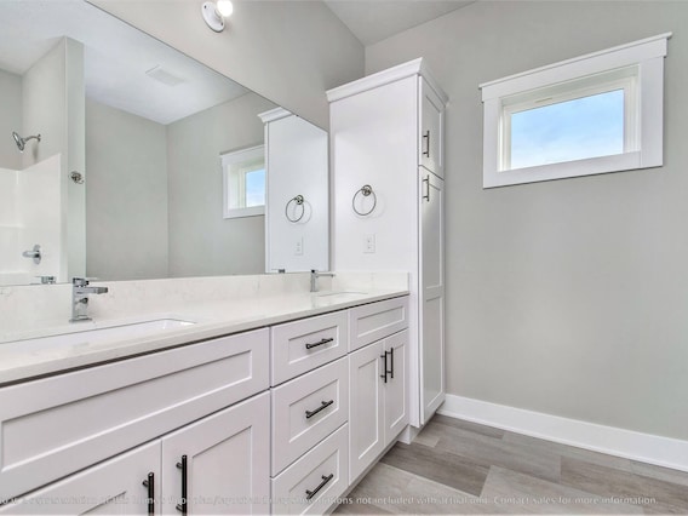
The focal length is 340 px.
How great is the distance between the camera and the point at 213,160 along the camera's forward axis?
1550 millimetres

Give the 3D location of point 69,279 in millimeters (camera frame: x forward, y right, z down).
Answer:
(1076, -881, 69)

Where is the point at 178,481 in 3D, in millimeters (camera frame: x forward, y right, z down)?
(783, -385, 520)

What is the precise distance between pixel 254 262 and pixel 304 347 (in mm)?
739

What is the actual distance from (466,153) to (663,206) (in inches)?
41.8

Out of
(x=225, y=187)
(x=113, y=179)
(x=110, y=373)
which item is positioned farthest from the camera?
(x=225, y=187)

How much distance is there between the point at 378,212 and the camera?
6.82 ft

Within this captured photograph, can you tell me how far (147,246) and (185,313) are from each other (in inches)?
13.5

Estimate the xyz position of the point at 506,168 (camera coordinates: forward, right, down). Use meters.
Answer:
(2.18, 1.04, -0.57)

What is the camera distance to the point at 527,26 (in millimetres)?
2122

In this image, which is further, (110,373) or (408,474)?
(408,474)

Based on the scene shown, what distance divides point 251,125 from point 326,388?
133 cm

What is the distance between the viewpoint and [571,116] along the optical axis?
2.04 metres

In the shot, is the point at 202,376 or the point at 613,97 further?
the point at 613,97

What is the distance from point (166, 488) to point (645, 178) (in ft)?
7.98

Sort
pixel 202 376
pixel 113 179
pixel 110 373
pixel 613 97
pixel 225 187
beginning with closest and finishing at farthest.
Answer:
pixel 110 373 → pixel 202 376 → pixel 113 179 → pixel 225 187 → pixel 613 97

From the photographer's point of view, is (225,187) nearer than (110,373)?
No

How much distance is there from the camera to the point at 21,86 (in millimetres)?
973

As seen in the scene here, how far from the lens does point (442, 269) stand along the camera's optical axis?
2298 millimetres

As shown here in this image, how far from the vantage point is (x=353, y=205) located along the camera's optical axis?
218 centimetres

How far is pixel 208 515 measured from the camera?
33.6 inches

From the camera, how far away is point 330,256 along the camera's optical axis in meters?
2.26

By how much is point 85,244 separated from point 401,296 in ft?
4.68
